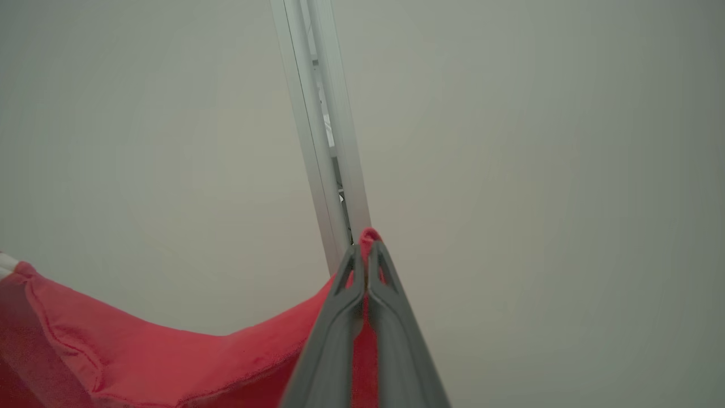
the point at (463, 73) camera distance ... 310 mm.
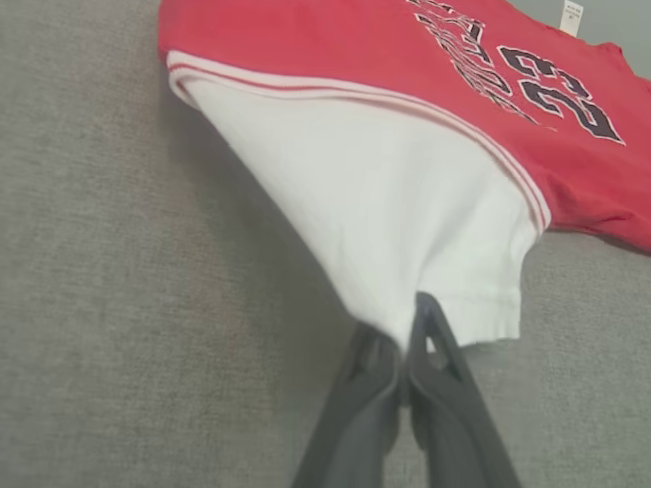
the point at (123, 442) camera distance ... 128 mm.
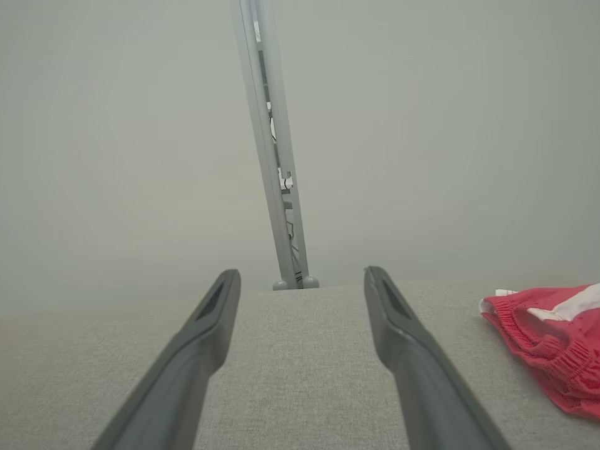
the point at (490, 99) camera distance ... 592 mm.
